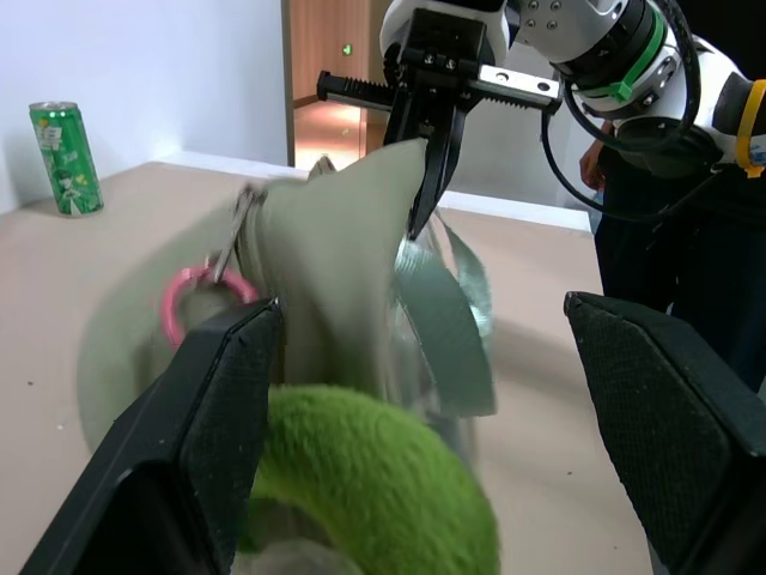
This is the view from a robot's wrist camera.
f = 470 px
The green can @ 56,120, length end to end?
13.9 centimeters
